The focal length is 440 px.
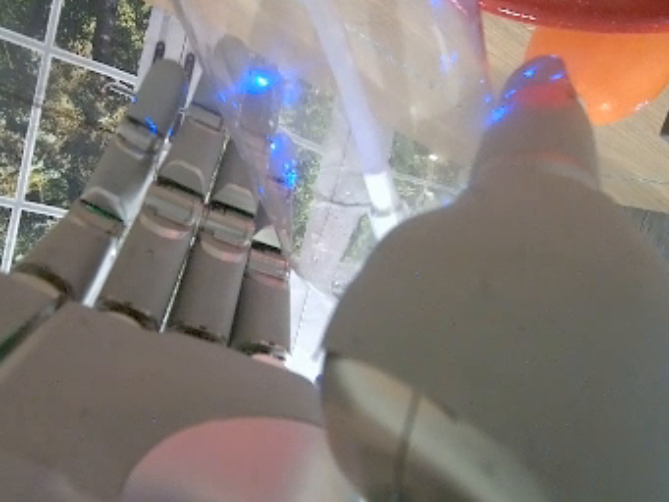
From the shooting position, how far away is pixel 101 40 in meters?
0.537

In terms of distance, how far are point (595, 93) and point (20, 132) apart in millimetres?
609

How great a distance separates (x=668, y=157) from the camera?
0.563 meters

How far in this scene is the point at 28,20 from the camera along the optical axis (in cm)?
48.7

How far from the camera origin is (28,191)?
0.533 meters

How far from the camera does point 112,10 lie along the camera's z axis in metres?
0.536

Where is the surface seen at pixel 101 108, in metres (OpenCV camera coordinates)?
(-0.326, -0.183, 0.557)

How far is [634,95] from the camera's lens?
28.4cm

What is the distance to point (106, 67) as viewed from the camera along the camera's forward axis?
0.548m

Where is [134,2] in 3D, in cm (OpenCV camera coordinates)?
(-27.4, -31.4, 54.8)

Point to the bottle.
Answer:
(299, 79)

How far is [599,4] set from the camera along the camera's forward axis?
0.218 metres
